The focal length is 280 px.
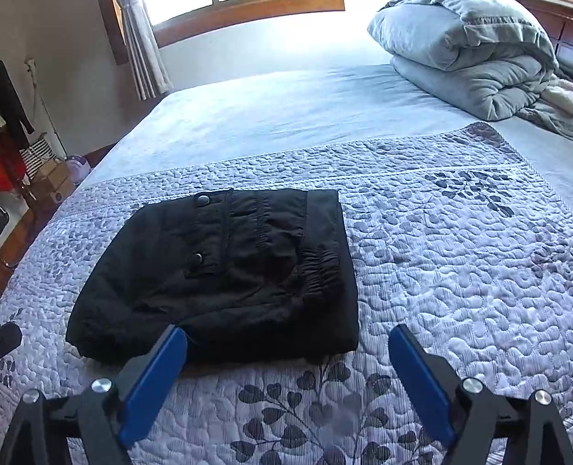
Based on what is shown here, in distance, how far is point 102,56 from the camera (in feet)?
5.638

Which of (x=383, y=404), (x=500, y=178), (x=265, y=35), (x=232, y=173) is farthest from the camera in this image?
(x=265, y=35)

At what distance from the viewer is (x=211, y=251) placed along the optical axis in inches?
11.44

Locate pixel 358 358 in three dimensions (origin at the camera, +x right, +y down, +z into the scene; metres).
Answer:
(0.069, 0.118, 0.241)

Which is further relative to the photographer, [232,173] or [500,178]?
[232,173]

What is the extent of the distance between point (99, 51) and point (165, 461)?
2.797m

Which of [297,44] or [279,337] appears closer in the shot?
[279,337]

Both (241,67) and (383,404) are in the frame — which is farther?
(241,67)

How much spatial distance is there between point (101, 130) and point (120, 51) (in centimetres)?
83.0

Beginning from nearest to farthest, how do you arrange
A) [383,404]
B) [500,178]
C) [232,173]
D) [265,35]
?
[383,404]
[500,178]
[232,173]
[265,35]

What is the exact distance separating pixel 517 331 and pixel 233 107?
112.9 centimetres

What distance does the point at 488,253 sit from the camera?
314 millimetres

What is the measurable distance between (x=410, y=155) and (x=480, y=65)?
658 millimetres

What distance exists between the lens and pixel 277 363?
0.252 metres

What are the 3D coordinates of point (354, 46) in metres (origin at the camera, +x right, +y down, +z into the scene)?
(0.506, -1.435, 1.778)

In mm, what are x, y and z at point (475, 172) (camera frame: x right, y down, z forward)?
(380, -130, 473)

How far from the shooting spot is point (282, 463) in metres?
0.182

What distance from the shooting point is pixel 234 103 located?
3.585ft

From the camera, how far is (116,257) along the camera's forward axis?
0.322m

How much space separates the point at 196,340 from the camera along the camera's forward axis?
232 millimetres

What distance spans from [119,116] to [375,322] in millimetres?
2748

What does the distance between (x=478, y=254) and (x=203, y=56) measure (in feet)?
7.463

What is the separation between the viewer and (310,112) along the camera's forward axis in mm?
897
